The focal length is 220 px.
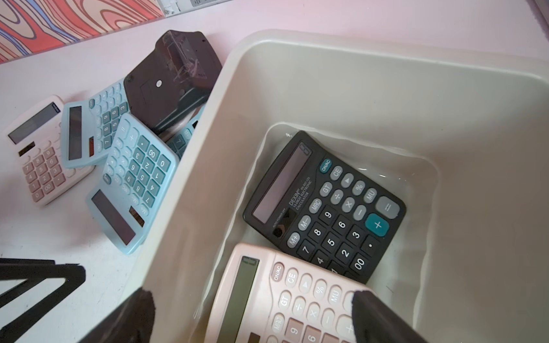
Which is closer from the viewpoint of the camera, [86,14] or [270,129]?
[270,129]

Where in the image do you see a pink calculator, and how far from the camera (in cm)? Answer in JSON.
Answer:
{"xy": [278, 322], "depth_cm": 20.7}

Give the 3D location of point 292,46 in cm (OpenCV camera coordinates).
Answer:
(1.4, -9.2, 17.6)

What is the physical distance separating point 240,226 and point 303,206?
0.081m

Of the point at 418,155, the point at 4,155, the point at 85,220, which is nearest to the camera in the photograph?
the point at 418,155

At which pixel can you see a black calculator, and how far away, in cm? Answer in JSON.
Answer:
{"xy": [326, 204], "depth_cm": 24.7}

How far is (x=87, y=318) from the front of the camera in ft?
0.870

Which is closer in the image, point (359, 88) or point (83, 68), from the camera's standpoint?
point (359, 88)

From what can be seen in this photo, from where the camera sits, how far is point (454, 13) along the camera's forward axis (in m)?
0.336

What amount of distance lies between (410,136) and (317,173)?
3.64 inches

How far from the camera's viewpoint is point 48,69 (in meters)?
0.437

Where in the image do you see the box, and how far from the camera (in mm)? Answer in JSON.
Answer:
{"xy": [461, 153], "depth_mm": 196}

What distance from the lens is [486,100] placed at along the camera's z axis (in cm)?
15.4

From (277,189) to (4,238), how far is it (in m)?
0.469

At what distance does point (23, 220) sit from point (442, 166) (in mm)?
596

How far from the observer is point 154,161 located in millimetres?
252

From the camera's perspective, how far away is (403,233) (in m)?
0.254

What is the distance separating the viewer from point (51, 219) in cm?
32.1

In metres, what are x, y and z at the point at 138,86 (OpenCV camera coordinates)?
(-0.202, -0.116, 0.309)

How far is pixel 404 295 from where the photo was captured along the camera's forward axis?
234 mm
